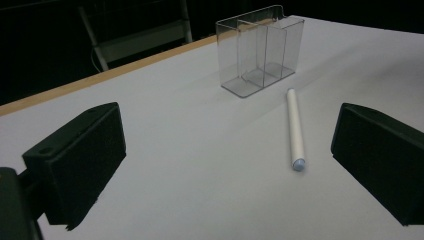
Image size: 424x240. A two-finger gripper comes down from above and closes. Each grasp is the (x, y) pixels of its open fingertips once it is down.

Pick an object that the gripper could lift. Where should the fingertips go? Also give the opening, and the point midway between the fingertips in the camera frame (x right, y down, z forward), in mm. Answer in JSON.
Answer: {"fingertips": [[279, 124], [308, 125]], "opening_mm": 34, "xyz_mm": [102, 7, 266]}

